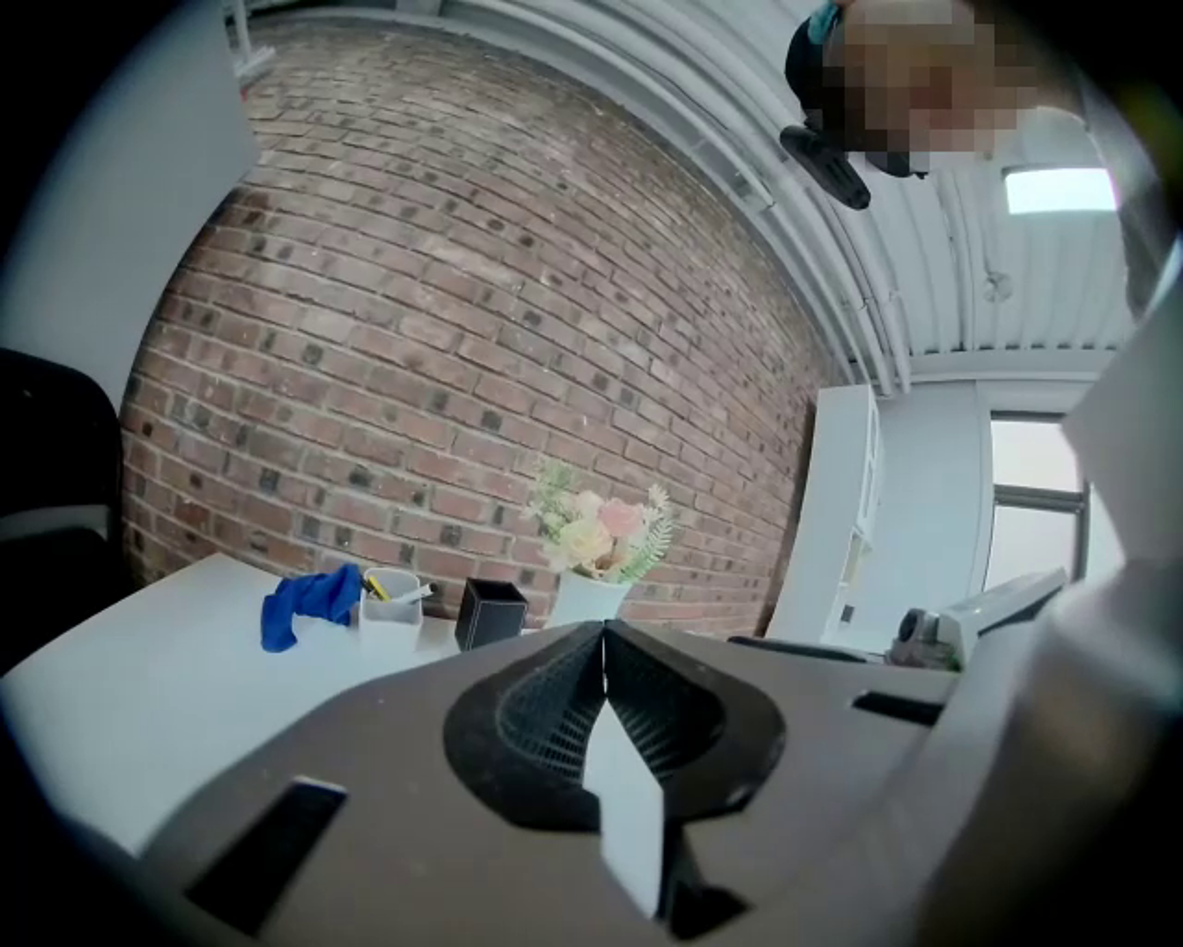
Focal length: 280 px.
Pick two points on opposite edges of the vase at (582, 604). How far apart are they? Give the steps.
Actual size ≈ 6.6 cm
Opposite edges: (556, 599), (618, 611)
Size in the image = √((618 − 556)² + (611 − 599)²) = 63 px
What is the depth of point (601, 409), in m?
0.636
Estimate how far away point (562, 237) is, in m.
0.552
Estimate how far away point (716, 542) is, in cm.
88.0
